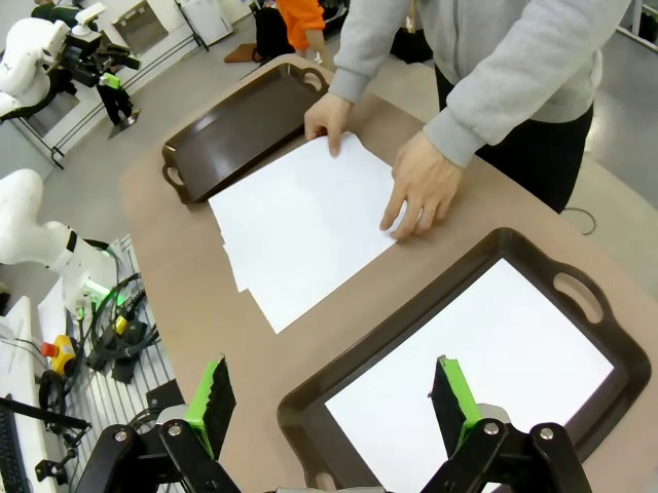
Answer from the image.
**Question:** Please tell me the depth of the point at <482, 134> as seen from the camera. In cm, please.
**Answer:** 41.3cm

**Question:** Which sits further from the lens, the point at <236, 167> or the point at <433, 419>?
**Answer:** The point at <236, 167>

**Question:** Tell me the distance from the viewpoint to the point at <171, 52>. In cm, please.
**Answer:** 364.7cm

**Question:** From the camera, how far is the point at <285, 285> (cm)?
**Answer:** 55.2cm

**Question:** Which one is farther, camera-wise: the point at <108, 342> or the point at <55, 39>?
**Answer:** The point at <108, 342>

